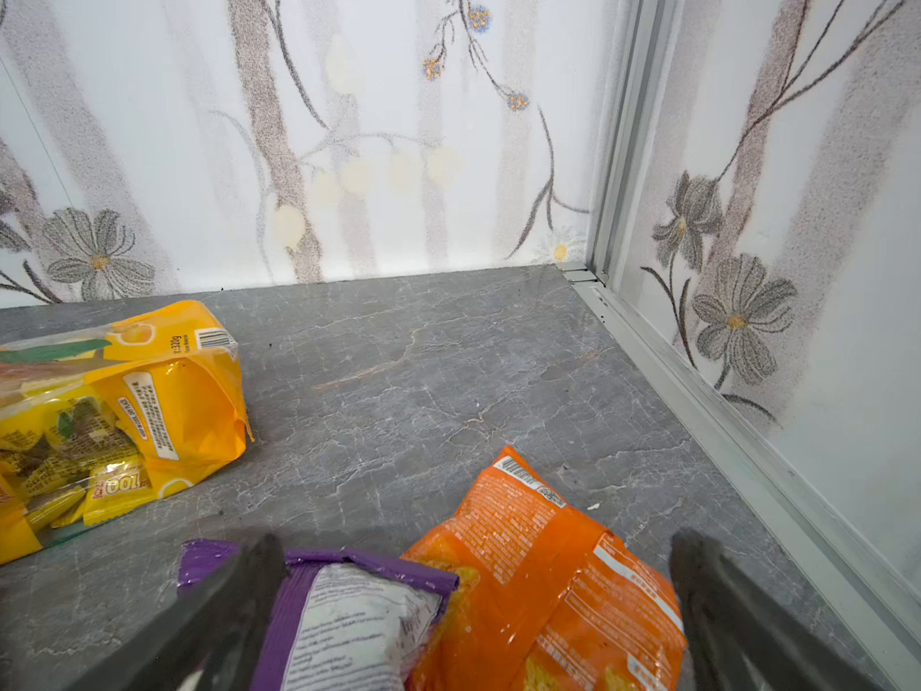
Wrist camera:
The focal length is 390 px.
In the camera view, does sliding the orange packet at [563, 615] away from the bright multicoloured snack packet at [64, 428] mean moving it left or right? Right
If a hand at the photo's centre retreats from the bright multicoloured snack packet at [64, 428], does it go right or left? Right
